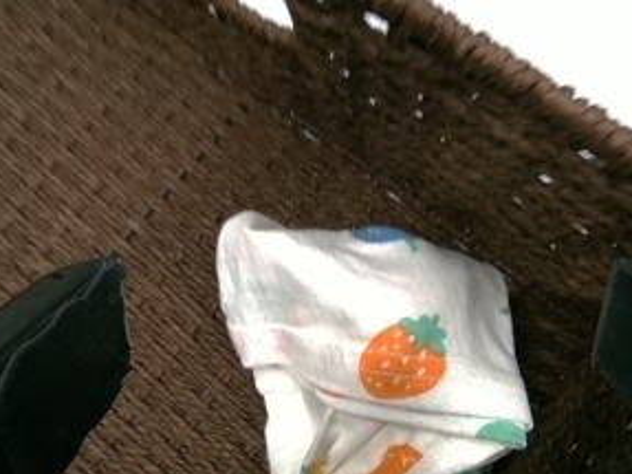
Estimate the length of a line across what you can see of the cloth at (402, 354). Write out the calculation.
Real span ≈ 9.5 cm
Opposite edges: (257, 380), (513, 335)
Span in pixels = √((513 − 257)² + (380 − 335)²) = 260 px
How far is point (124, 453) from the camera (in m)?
0.204
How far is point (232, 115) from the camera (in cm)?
22.1
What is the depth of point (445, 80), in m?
0.110
